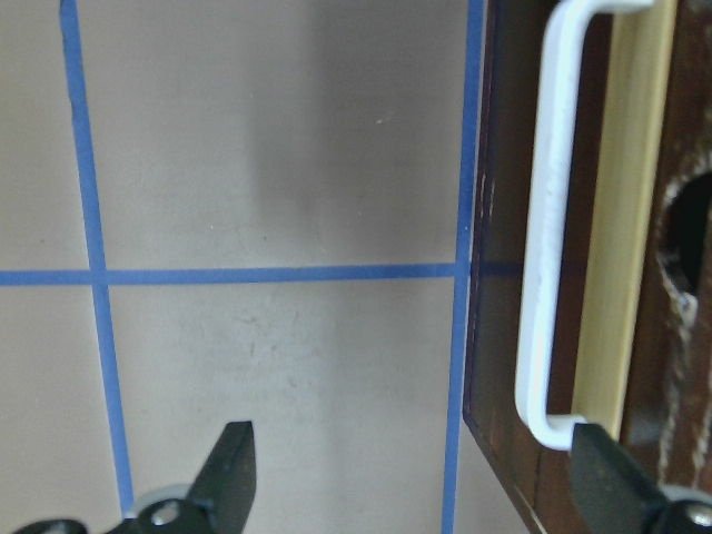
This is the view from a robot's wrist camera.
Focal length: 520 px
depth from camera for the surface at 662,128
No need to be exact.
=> 17 centimetres
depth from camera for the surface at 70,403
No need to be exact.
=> 37 centimetres
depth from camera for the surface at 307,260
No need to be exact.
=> 36 centimetres
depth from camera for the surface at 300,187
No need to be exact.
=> 35 centimetres
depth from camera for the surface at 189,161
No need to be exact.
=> 33 centimetres
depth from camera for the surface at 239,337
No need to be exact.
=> 37 centimetres
